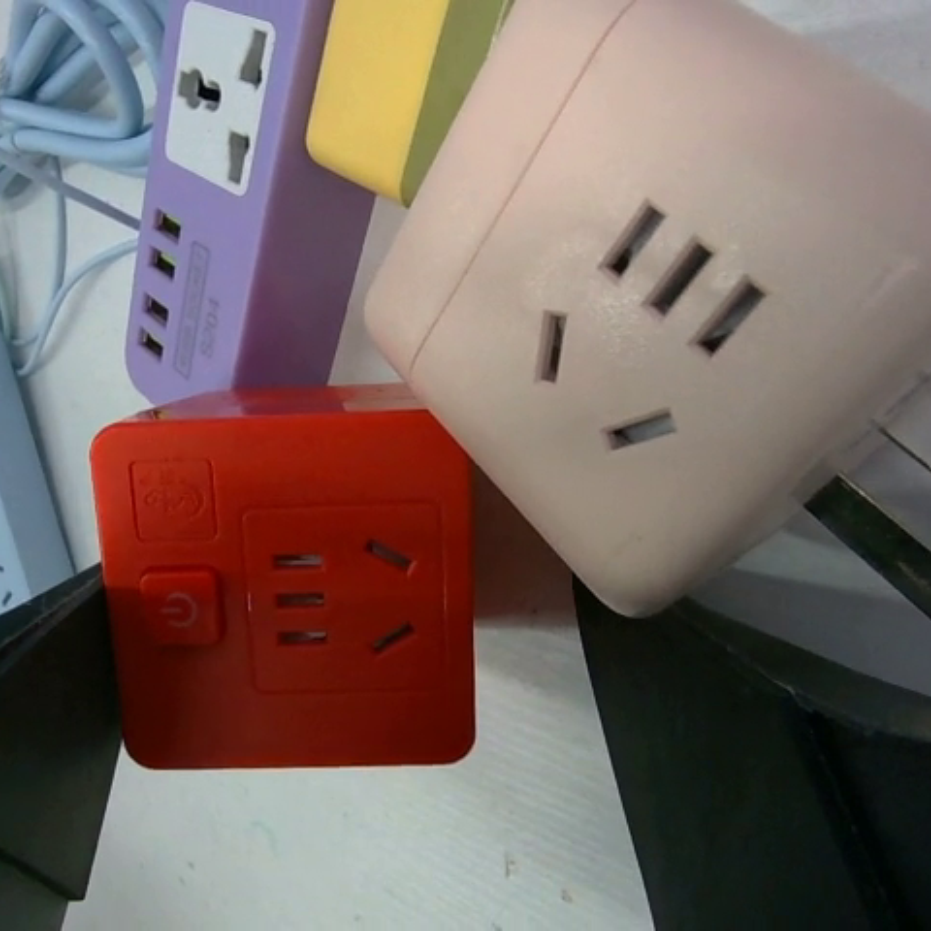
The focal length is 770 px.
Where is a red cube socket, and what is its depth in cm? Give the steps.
Position in the image: (288, 528)
Edges: (105, 583), (469, 573)
Apparent span = sqrt((469 - 105)^2 + (583 - 573)^2) = 364 px
Physical span: about 5.6 cm
Distance = focal length * physical span / apparent span = 770 * 5.6 / 364 = 11.8 cm
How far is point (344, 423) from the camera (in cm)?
11.1
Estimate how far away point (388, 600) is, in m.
0.115
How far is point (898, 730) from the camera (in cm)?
6.0
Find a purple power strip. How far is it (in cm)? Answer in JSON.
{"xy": [245, 276], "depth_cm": 16.6}
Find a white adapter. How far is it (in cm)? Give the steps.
Position in the image: (675, 272)
Edges: (458, 438), (860, 76)
Apparent span = sqrt((860 - 458)^2 + (438 - 76)^2) = 541 px
Physical span: about 5.4 cm
Distance = focal length * physical span / apparent span = 770 * 5.4 / 541 = 7.7 cm
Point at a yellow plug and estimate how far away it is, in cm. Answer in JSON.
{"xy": [400, 66], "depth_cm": 13.1}
